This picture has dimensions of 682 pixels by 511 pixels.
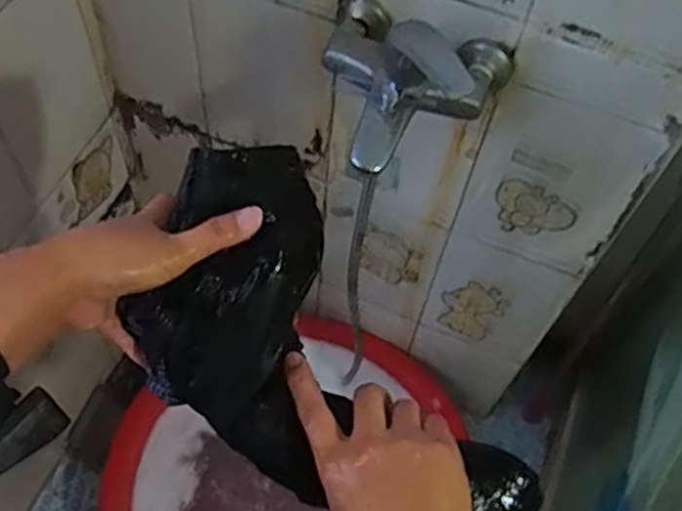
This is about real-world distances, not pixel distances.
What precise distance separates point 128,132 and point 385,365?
26.43 inches

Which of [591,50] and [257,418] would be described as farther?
[591,50]

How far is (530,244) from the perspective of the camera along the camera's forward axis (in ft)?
3.438

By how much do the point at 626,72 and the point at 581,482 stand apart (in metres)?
0.830

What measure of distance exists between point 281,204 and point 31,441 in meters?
0.211

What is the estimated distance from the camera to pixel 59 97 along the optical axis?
3.388 feet

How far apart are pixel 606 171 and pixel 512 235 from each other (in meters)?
0.193

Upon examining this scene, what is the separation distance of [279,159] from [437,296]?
2.642 feet

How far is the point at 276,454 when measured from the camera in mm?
509

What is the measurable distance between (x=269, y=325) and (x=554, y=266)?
0.665m

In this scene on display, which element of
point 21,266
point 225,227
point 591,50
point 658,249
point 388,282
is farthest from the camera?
point 388,282

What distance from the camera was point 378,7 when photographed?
0.817 meters

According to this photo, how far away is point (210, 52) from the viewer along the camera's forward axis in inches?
39.74

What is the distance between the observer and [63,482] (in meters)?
1.470

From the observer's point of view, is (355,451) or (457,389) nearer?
(355,451)

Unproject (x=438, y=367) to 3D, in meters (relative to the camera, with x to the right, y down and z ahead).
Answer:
(0.196, 0.225, 1.478)

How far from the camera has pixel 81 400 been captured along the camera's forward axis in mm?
1470

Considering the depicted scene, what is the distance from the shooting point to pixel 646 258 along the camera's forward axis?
3.806 feet

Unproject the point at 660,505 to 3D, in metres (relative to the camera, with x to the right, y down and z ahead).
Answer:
(0.399, 0.312, 0.922)

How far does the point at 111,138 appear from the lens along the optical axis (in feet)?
3.957

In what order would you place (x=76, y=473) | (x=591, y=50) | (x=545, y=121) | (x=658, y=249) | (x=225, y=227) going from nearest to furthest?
(x=225, y=227), (x=591, y=50), (x=545, y=121), (x=658, y=249), (x=76, y=473)

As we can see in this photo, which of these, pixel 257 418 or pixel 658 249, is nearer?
pixel 257 418

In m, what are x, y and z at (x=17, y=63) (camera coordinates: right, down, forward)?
(-0.406, -0.240, 0.923)
